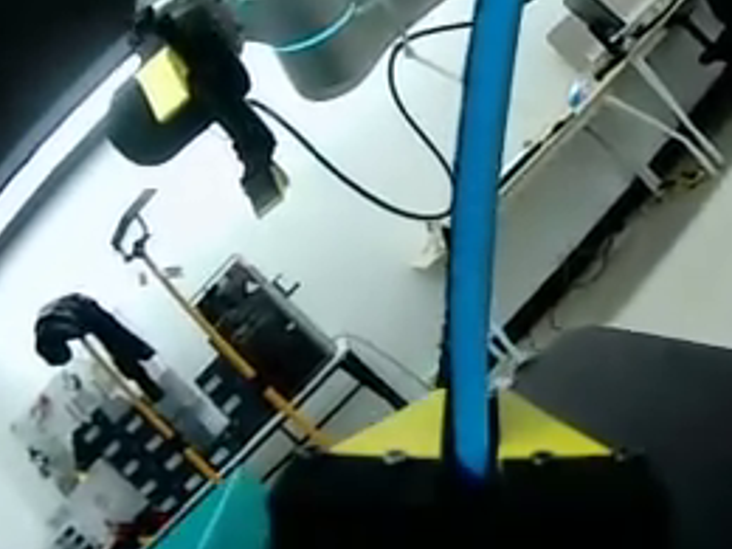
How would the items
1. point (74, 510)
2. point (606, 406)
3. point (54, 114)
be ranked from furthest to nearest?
point (74, 510) → point (54, 114) → point (606, 406)

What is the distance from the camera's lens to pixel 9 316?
3240 millimetres

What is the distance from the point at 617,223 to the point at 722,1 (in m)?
1.43

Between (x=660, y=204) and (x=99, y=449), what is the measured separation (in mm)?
3272

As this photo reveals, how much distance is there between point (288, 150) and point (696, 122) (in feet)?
7.93

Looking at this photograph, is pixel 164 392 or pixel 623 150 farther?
pixel 623 150

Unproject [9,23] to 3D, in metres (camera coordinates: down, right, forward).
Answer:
(-1.309, -2.128, 2.756)

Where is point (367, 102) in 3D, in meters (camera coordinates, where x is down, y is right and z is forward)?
(-0.925, -0.003, 3.126)

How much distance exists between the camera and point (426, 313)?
10.419ft

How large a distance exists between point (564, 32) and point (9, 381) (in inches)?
160.16

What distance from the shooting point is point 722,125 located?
292.3cm

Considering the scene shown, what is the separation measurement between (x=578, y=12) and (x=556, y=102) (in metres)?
0.54

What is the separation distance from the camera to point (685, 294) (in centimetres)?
202.6

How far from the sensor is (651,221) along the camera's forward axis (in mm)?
2852

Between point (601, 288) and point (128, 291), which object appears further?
point (128, 291)

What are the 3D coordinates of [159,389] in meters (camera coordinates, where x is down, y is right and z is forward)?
(0.569, -0.995, 2.691)

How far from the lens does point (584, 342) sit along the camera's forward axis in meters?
0.60

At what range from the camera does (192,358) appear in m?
3.18

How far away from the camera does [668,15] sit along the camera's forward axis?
2667 mm

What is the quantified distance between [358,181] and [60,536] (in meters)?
2.95

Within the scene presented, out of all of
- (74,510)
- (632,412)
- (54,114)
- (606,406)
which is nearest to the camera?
(632,412)

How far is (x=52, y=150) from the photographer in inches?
110.24

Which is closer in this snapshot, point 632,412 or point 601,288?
point 632,412
